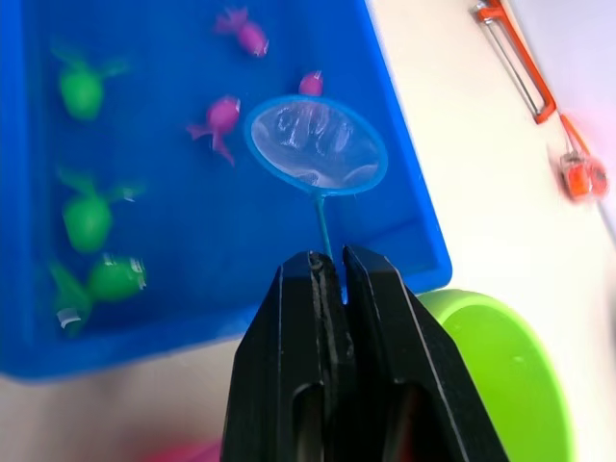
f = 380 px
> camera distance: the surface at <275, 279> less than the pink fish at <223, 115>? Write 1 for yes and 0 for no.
1
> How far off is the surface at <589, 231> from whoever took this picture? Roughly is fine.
50 cm
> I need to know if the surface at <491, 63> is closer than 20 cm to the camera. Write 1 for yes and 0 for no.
0
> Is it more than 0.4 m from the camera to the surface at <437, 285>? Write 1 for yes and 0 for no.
0
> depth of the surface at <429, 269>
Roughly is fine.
19 cm
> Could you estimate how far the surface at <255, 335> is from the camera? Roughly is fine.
7 cm
